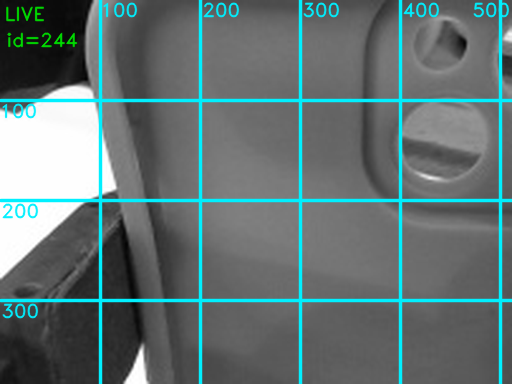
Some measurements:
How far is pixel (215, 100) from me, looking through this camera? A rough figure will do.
8 cm
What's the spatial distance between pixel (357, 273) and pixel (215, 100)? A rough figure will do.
3 cm
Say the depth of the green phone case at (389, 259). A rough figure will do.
8 cm
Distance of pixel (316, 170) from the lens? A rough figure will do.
8 cm
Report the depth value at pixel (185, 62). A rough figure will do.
7 cm
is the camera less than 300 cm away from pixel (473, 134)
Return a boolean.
True
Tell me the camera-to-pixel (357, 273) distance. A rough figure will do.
8 cm
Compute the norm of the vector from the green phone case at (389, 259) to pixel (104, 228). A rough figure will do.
4 cm
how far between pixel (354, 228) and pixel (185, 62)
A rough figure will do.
3 cm
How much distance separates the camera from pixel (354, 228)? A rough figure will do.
8 cm
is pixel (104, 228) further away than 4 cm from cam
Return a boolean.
True
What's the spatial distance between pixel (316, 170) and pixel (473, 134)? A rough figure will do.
159 cm
